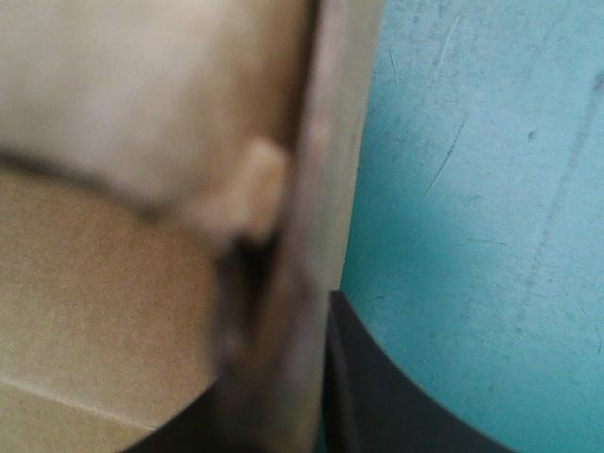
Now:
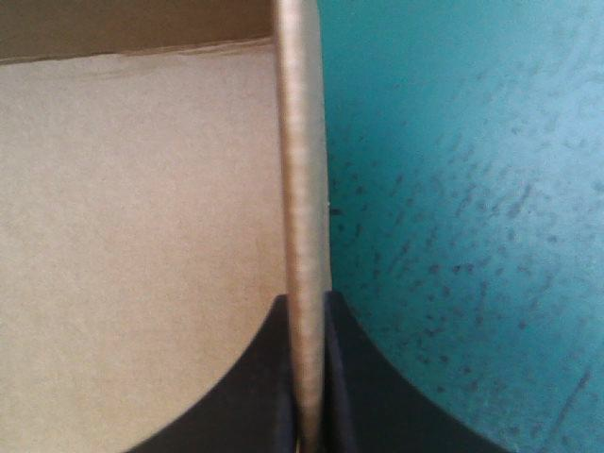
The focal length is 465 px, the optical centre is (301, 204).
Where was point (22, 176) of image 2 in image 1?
out of view
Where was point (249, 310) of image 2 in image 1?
out of view
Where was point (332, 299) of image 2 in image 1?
on the gripper
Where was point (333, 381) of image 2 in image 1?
on the gripper
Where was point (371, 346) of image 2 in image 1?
on the gripper
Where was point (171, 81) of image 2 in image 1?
out of view
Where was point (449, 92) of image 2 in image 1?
out of view
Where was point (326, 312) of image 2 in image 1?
on the gripper
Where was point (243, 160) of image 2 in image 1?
out of view
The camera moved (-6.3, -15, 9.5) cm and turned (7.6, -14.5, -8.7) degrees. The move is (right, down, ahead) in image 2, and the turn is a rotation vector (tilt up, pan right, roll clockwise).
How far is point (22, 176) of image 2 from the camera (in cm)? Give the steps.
Same point in image 1: out of view, so can't triangulate
Depth by eye ~ 19.7 cm
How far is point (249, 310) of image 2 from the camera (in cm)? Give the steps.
Same point in image 1: out of view, so can't triangulate
Depth by eye ~ 19.1 cm
